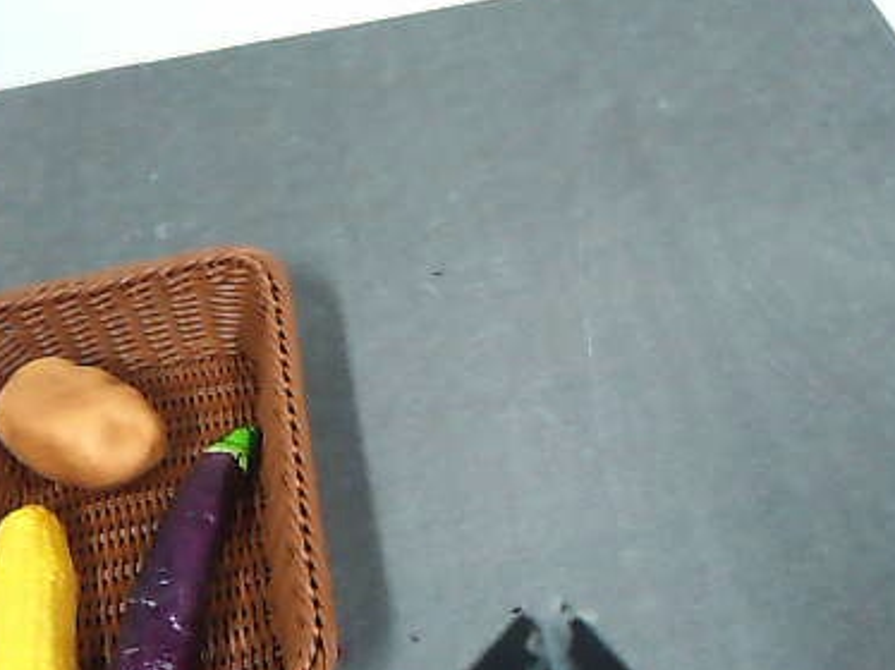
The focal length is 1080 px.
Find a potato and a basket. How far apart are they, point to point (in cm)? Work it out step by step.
Potato: at (75, 422), depth ≈ 52.5 cm
Basket: at (305, 482), depth ≈ 51.2 cm
Gap in the image plane ≈ 11.7 cm
Depth gap = 52.5 − 51.2 = 1.3 cm
Total distance = √(gap in the image plane² + depth gap²) = √(11.7² + 1.3²) = 11.8 cm
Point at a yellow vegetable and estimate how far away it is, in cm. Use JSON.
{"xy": [27, 628], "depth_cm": 48.2}
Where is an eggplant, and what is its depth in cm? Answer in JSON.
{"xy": [178, 585], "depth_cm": 49.4}
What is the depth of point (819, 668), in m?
0.518
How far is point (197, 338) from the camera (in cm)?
61.9
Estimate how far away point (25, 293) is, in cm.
58.6
